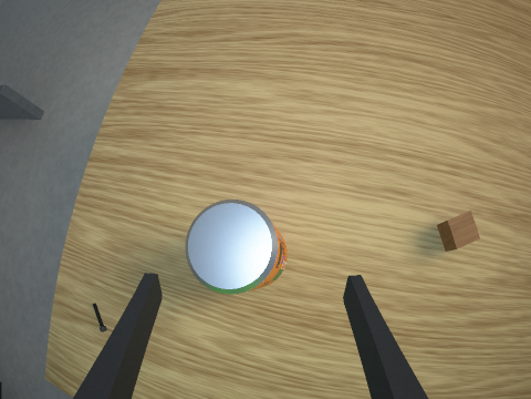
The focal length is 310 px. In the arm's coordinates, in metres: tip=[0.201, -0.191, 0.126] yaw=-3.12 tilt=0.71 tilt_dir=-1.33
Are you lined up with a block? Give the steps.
Block: at (458, 232)
Spot straight below the gripper: (284, 280)
Offset right in the picture ≈ 0.189 m
Offset up in the picture ≈ 0.040 m
Picture right, in the arm's axes = (cos(yaw), sin(yaw)) = (cos(-3.12), sin(-3.12)) = (-1.000, -0.022)
Picture up, in the arm's axes = (-sin(yaw), cos(yaw)) = (0.022, -1.000)
Move = offset right × picture right + offset up × picture up = 0.189 × (-1.000, -0.022) + 0.040 × (0.022, -1.000) = (-0.188, -0.044) m
New position = tip + move = (0.201, -0.191) + (-0.188, -0.044) = (0.013, -0.235) m
Distance to move = √((-0.188)² + (-0.044)²) = 0.193 m
Lined up (within 0.02 m)? 0.193 ≥ 0.02, so no
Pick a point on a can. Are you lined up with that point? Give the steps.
Can: at (235, 247)
Spot straight below the gripper: (284, 280)
Offset right in the picture ≈ -0.027 m
Offset up in the picture ≈ 0.027 m
Picture right, in the arm's axes = (cos(yaw), sin(yaw)) = (cos(-3.12), sin(-3.12)) = (-1.000, -0.022)
Picture up, in the arm's axes = (-sin(yaw), cos(yaw)) = (0.022, -1.000)
Move = offset right × picture right + offset up × picture up = -0.027 × (-1.000, -0.022) + 0.027 × (0.022, -1.000) = (0.028, -0.026) m
New position = tip + move = (0.201, -0.191) + (0.028, -0.026) = (0.229, -0.217) m
Distance to move = √(0.028² + (-0.026)²) = 0.038 m
Lined up (within 0.02 m)? 0.038 ≥ 0.02, so no
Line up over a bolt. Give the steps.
Bolt: at (99, 317)
Spot straight below the gripper: (284, 280)
Offset right in the picture ≈ -0.235 m
Offset up in the picture ≈ -0.061 m
Picture right, in the arm's axes = (cos(yaw), sin(yaw)) = (cos(-3.12), sin(-3.12)) = (-1.000, -0.022)
Picture up, in the arm's axes = (-sin(yaw), cos(yaw)) = (0.022, -1.000)
Move = offset right × picture right + offset up × picture up = -0.235 × (-1.000, -0.022) + (-0.061) × (0.022, -1.000) = (0.234, 0.066) m
New position = tip + move = (0.201, -0.191) + (0.234, 0.066) = (0.435, -0.125) m
Distance to move = √(0.234² + 0.066²) = 0.243 m
Lined up before the move (within 0.02 m)? 0.243 ≥ 0.02, so no
